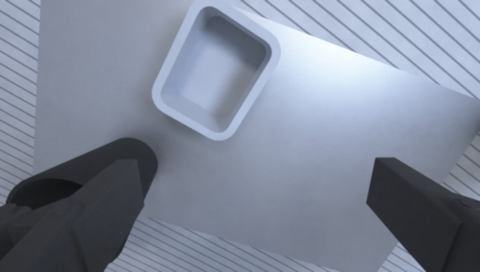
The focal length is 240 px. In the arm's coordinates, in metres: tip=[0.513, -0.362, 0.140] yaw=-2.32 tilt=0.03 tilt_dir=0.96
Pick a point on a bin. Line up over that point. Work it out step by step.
Bin: at (215, 69)
Spot straight below the gripper: (249, 107)
Offset right in the image ≈ -0.033 m
Offset up in the image ≈ 0.039 m
Image right, in the arm's axes = (cos(yaw), sin(yaw)) = (cos(-2.32), sin(-2.32)) = (-0.681, -0.732)
Image up, in the arm's axes = (-sin(yaw), cos(yaw)) = (0.732, -0.681)
Move = offset right × image right + offset up × image up = -0.033 × (-0.681, -0.732) + 0.039 × (0.732, -0.681) = (0.051, -0.002) m
Goal = tip + move = (0.513, -0.362) + (0.051, -0.002) = (0.564, -0.364) m
Distance to move = √(0.051² + (-0.002)²) = 0.051 m
Lined up before moving (within 0.02 m)? 0.051 ≥ 0.02, so no
